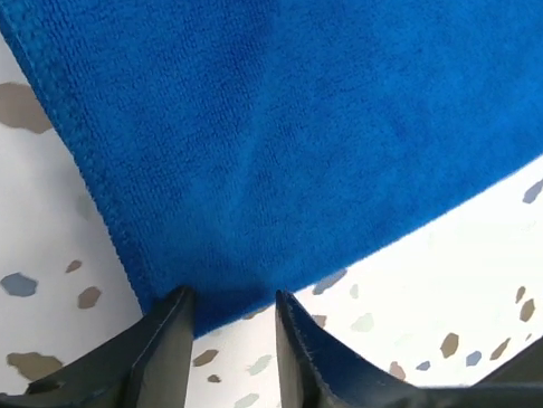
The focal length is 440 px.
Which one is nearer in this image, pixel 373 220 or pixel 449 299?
pixel 373 220

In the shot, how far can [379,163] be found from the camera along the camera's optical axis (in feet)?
0.532

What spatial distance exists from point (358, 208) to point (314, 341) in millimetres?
78

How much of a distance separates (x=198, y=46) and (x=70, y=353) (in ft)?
0.344

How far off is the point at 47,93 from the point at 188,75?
37 millimetres

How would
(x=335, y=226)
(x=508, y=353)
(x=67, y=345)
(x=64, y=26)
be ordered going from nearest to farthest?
1. (x=64, y=26)
2. (x=67, y=345)
3. (x=335, y=226)
4. (x=508, y=353)

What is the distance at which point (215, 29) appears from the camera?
0.121 m

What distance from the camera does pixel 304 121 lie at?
0.468 feet

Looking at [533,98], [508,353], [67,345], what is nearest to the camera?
[67,345]

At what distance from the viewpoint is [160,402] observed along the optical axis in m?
0.098

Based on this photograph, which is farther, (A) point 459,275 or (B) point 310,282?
(A) point 459,275

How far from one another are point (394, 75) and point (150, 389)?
125 millimetres

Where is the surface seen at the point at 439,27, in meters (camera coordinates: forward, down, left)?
(0.156, -0.061, -0.059)

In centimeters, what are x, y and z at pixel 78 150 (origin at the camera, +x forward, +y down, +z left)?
(11.5, -1.4, 5.2)

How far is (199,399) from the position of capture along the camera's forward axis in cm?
17.1

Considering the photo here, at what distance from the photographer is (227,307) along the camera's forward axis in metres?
0.154

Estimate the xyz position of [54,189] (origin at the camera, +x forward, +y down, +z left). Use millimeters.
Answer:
(121, -4, 62)

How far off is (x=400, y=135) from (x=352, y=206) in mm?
31

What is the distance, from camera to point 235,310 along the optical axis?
6.13 inches

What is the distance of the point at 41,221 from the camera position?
4.82 inches

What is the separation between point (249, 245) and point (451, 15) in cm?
10.7

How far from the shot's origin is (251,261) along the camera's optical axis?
5.93 inches

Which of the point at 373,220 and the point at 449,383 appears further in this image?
the point at 449,383
